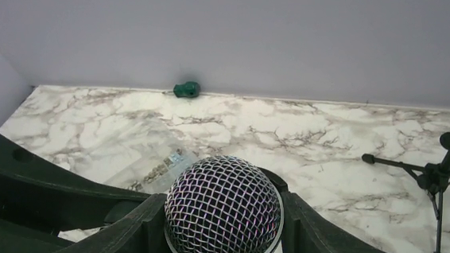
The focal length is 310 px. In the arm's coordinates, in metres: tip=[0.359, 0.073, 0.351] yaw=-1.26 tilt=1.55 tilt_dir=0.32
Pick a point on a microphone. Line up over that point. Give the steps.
Microphone: at (223, 205)
Spot straight below the gripper: (226, 200)
Error right in the picture ≈ 0.005 m
Error up in the picture ≈ -0.017 m
Picture right, in the arm's axes = (cos(yaw), sin(yaw)) = (cos(-1.26), sin(-1.26)) = (0.306, -0.952)
Picture up, in the arm's axes = (-sin(yaw), cos(yaw)) = (0.952, 0.306)
Move = error right * picture right + error up * picture up = 0.005 * (0.306, -0.952) + (-0.017) * (0.952, 0.306) = (-0.015, -0.010) m
Target = tip + move = (0.359, 0.073) + (-0.015, -0.010) = (0.344, 0.063) m
Distance to move = sqrt((-0.015)^2 + (-0.010)^2) = 0.018 m
Lined up before the move (within 0.02 m)? 0.018 < 0.02, so yes
